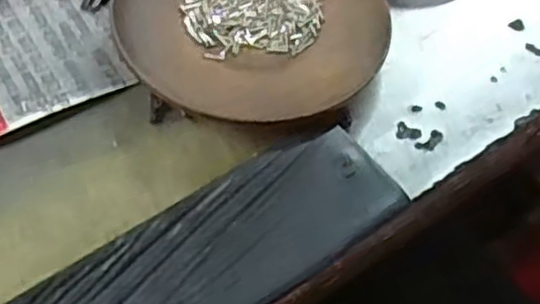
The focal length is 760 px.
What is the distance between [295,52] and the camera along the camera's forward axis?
322 mm

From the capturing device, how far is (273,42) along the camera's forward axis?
12.71 inches

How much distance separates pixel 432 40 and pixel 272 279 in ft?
0.459

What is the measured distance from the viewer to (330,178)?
0.284 meters

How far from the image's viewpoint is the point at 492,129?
312 mm

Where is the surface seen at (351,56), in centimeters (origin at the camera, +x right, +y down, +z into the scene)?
(3.4, -4.0, 31.5)

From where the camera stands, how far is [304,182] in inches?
11.14

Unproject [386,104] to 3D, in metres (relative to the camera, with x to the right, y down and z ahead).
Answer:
(0.049, -0.020, 0.318)

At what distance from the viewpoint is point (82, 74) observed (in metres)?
0.315

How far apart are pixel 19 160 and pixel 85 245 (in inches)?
1.79

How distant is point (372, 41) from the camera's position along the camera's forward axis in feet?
1.039

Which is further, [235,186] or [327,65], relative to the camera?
[327,65]

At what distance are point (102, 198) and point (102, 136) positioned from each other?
28 millimetres

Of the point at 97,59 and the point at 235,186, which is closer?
the point at 235,186

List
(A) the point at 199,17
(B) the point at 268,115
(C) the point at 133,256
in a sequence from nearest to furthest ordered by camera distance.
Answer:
(C) the point at 133,256
(B) the point at 268,115
(A) the point at 199,17

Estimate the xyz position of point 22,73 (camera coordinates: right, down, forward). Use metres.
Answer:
(-0.102, -0.033, 0.313)

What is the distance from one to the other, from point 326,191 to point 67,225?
0.096m

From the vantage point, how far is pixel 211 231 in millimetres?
274

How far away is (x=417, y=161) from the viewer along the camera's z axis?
0.304 m

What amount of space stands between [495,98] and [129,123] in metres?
0.154

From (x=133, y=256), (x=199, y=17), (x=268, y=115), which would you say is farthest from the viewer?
(x=199, y=17)

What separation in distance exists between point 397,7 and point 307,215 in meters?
0.123

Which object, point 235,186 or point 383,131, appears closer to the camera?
point 235,186
